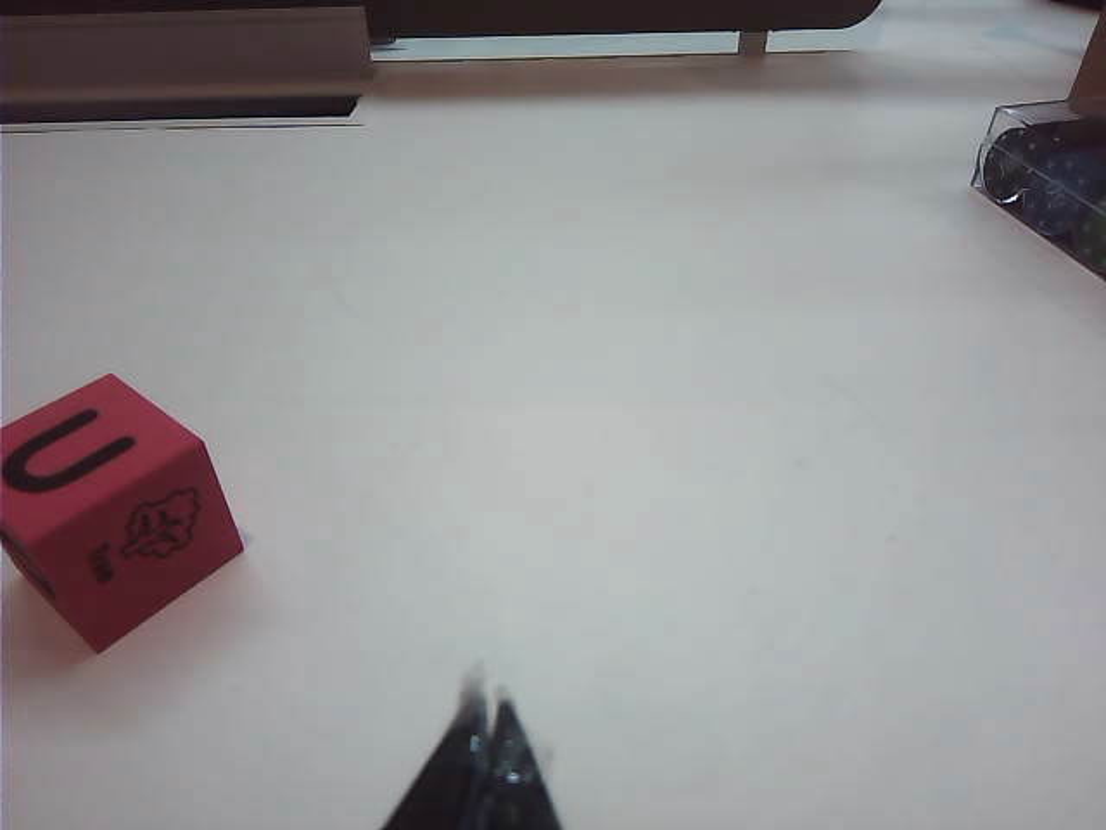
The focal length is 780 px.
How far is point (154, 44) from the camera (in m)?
0.636
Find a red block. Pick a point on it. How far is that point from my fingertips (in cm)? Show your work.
Where the fingertips would meet: pixel (489, 718), depth ≈ 9.6 cm
Red block: pixel (116, 519), depth ≈ 21.9 cm
Forward = object depth - fingertip depth = 21.9 - 9.6 = 12.3 cm
Right of the fingertips ≈ -11.5 cm
Down from the fingertips ≈ -0.7 cm
Straight-line distance = sqrt(forward^2 + right^2 + down^2) = sqrt(12.3^2 + (-11.5)^2 + (-0.7)^2) = 16.9 cm
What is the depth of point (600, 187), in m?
0.487
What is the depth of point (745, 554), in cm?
25.8
